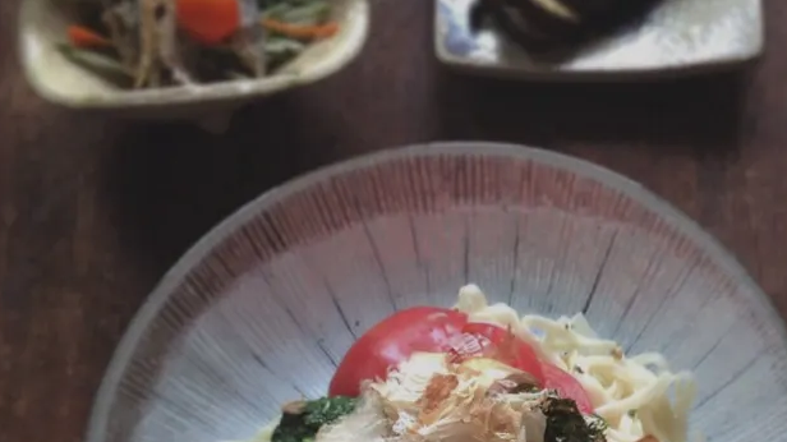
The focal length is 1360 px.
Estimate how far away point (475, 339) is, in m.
0.411
